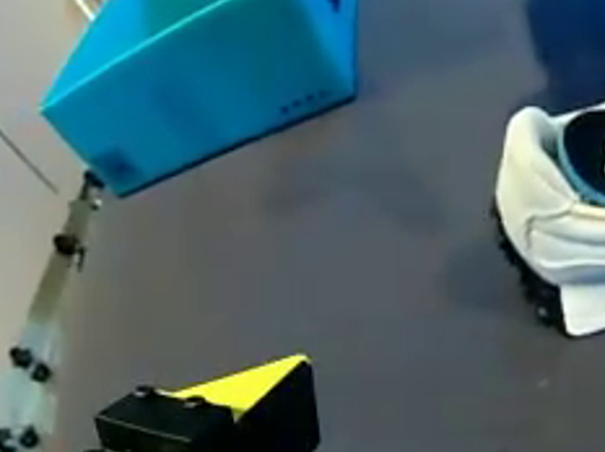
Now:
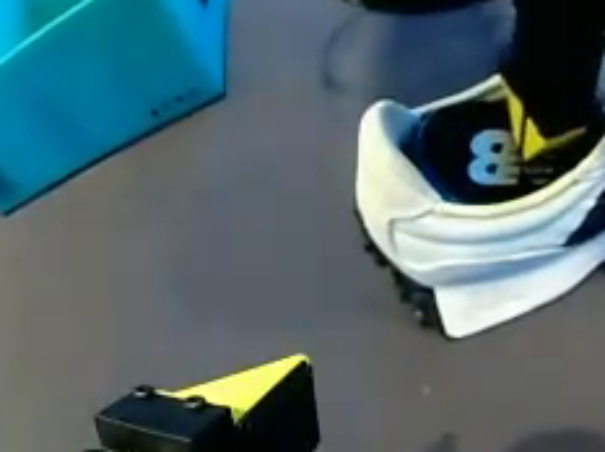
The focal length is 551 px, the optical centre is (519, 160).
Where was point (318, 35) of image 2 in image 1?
[453, 44]
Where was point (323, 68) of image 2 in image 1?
[460, 76]
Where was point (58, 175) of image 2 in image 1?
[181, 163]
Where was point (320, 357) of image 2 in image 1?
[441, 346]
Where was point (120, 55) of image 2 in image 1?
[255, 54]
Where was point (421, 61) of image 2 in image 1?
[550, 75]
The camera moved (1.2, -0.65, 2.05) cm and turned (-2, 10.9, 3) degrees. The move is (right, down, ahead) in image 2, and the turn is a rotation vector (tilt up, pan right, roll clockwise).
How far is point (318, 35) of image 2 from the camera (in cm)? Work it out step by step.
In image 1: (453, 44)
Lens distortion: too large to triangulate
Depth by eye ~ 44.9 cm
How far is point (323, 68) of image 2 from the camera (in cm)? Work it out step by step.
In image 1: (460, 76)
Lens distortion: too large to triangulate
Depth by eye ~ 41.9 cm
